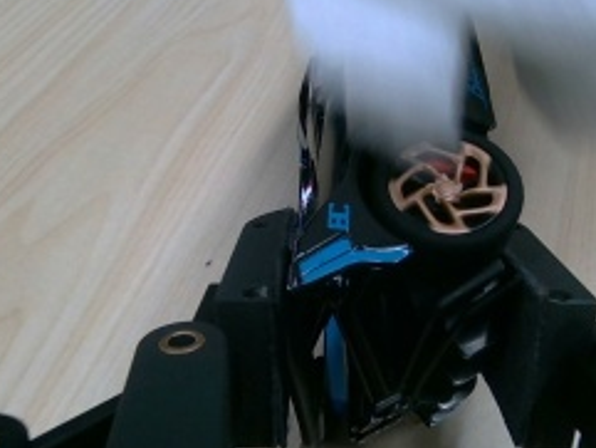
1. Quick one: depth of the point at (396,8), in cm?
6.7 cm
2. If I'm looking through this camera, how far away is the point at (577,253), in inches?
5.5 in
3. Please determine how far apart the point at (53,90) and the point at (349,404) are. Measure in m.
0.175 m
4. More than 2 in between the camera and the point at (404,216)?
yes
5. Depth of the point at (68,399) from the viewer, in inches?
5.3 in
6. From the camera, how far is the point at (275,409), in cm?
7.6 cm
